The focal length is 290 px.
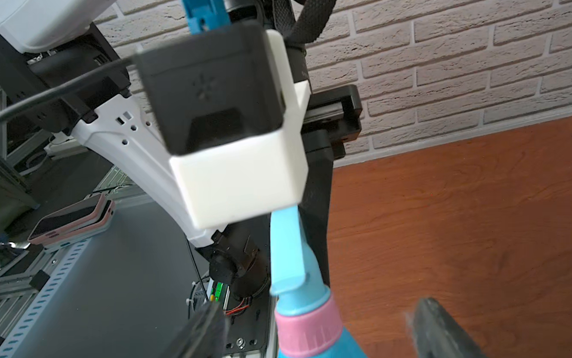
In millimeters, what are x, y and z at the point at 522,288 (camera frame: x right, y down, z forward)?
(320, 138, 366)

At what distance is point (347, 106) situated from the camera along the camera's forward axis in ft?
0.48

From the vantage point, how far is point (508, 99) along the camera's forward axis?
1.972 ft

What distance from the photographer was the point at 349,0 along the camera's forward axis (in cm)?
50.2

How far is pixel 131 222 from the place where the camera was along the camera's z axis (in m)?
0.74

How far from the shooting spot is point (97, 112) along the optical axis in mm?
332

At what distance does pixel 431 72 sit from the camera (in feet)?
1.88

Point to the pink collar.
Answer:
(307,329)

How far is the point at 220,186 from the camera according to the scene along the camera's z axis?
0.250ft

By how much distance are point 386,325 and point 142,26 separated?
64.1cm

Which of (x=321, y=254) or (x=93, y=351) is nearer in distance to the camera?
(x=321, y=254)

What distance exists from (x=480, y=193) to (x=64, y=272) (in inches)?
33.25

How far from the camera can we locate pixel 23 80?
283 mm

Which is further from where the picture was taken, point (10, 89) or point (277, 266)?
point (10, 89)

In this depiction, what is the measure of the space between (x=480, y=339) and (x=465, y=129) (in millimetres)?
474

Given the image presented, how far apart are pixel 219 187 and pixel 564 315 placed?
0.47m

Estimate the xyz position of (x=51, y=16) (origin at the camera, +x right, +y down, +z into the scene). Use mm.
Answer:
(-174, -115, 232)

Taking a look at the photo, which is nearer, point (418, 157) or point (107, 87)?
point (107, 87)
